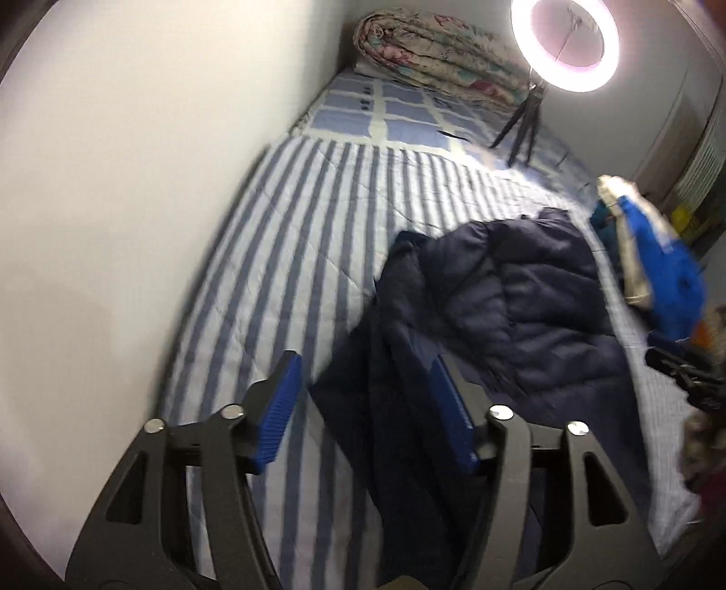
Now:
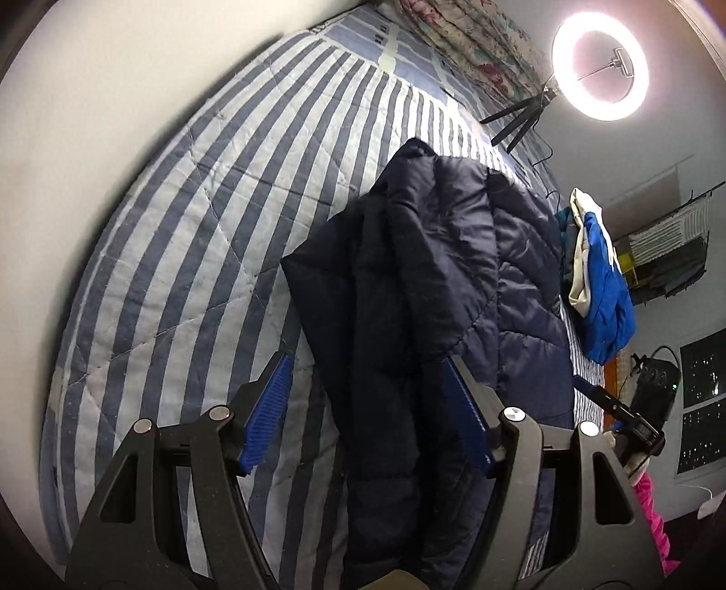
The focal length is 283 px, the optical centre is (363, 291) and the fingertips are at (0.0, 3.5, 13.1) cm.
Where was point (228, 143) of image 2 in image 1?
[244, 289]
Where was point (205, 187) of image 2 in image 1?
[235, 336]
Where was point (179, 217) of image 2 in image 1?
[221, 367]
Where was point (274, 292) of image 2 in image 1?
[309, 413]
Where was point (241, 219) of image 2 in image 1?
[271, 358]
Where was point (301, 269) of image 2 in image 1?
[326, 393]
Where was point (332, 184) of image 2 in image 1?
[345, 297]
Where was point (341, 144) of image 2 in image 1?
[347, 250]
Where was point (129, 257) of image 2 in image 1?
[190, 407]
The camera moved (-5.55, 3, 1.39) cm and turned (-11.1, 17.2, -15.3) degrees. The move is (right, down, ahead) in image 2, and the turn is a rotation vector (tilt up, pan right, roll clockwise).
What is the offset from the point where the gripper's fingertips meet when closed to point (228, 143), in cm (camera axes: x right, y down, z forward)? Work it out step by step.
Match in image 1: (244, 289)
Lens distortion: too large to triangulate
Estimated depth ~ 16.5 cm
Right of the camera ~ -9.7 cm
Down from the camera ~ -10.5 cm
Offset = (right, down, depth) - fingertips = (-9.7, -10.5, 16.5) - (0.0, 3.5, 13.1) = (-9.7, -14.0, 3.4) cm
If I closed now, would that point be between the fingertips? no
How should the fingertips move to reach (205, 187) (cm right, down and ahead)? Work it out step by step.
Match in image 1: (235, 336)
Lens distortion: too large to triangulate
Estimated depth ~ 14.8 cm
Right of the camera ~ -9.9 cm
Down from the camera ~ -6.5 cm
Offset = (right, down, depth) - fingertips = (-9.9, -6.5, 14.8) - (0.0, 3.5, 13.1) = (-9.9, -10.0, 1.7) cm
If I closed now, would that point be between the fingertips? no
